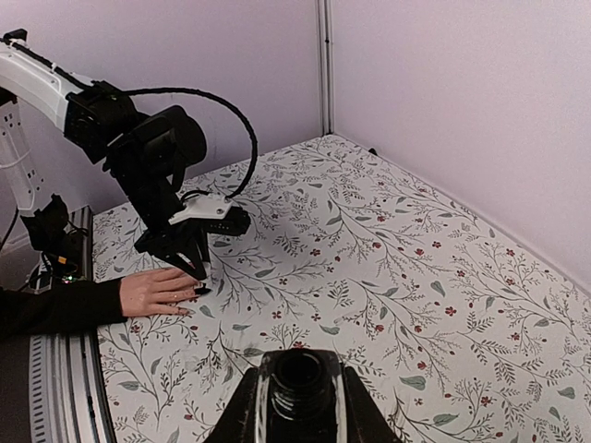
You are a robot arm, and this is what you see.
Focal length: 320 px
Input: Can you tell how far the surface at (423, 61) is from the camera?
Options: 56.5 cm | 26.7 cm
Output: 56.5 cm
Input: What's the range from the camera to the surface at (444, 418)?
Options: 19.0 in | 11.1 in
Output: 11.1 in
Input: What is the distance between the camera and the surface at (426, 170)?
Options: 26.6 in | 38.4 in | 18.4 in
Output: 26.6 in
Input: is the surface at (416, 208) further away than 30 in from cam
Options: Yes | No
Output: No
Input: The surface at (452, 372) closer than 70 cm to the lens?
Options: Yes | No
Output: Yes
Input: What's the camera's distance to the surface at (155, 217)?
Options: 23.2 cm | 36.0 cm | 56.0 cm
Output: 36.0 cm
